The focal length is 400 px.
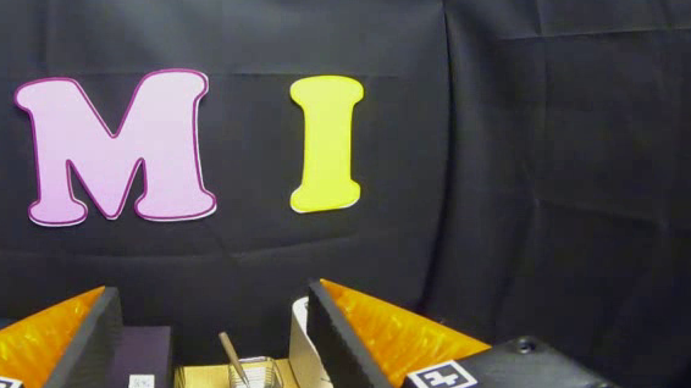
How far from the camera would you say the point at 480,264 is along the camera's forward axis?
0.896 meters

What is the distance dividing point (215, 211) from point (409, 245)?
46.2cm

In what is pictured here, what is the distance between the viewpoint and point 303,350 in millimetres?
589

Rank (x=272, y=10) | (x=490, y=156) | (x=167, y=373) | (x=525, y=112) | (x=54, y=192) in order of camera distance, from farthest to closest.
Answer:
(x=490, y=156)
(x=525, y=112)
(x=272, y=10)
(x=54, y=192)
(x=167, y=373)

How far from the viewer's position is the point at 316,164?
768 millimetres

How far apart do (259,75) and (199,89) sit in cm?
11.5

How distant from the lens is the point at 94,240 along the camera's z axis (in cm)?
60.6

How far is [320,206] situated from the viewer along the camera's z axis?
79.3 centimetres

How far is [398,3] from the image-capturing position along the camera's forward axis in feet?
2.568

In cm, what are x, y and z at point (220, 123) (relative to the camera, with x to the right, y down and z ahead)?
(-21.7, -14.0, 66.3)

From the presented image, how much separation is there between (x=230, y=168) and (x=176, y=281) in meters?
0.268

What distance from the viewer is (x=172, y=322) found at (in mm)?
710

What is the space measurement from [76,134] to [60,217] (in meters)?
0.176

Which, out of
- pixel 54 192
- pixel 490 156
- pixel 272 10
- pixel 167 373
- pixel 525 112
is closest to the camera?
pixel 167 373

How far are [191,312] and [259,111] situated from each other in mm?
469

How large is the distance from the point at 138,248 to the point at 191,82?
0.358 m

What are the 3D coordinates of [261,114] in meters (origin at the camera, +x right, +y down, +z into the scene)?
(-0.148, -0.164, 0.694)

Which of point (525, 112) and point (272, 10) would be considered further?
point (525, 112)

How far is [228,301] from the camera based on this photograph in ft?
2.468

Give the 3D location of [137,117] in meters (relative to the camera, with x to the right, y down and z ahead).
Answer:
(-0.345, -0.143, 0.592)

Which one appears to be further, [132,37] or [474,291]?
[474,291]

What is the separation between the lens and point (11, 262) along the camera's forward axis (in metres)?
0.540

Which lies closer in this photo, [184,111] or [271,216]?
[184,111]
